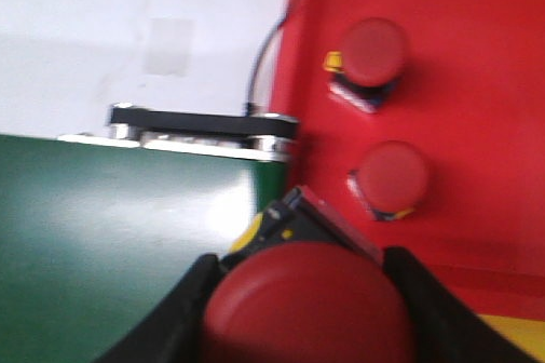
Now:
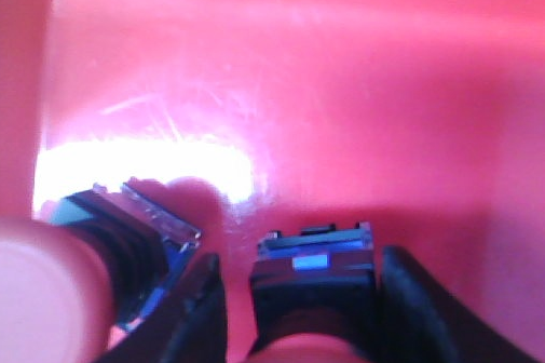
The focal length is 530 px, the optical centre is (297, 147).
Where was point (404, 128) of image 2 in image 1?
[496, 32]
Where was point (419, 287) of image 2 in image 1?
on the gripper
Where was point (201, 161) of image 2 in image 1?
hidden
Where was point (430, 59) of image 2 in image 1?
[509, 0]
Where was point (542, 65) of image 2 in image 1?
out of view
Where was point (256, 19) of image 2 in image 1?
out of view
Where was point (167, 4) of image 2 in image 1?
out of view
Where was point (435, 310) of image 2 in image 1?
on the gripper
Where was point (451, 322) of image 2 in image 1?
on the gripper
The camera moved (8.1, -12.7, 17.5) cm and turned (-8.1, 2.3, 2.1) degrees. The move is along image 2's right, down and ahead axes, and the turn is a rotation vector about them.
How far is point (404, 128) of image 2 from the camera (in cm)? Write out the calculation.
Same point in image 1: (496, 32)
Lens distortion: small
Corrected for the turn = (496, 32) rotated by (8.1, -2.3, -2.1) degrees = (474, -54)
Parallax in y = -54 - 128 = -182 px
Pixels from centre = -54 - 147 = -201 px
Depth = (focal length × move down - pixels from centre × move ahead) / parallax = (530 × (-12.7) - (-201) × 17.5) / (-182) = (-6731 - (-3517.5)) / (-182) = -3213.5 / (-182) = 17.7 cm
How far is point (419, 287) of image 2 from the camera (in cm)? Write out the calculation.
Same point in image 1: it moves with the camera, so can't triangulate
Estimated depth ≈ 9.3 cm
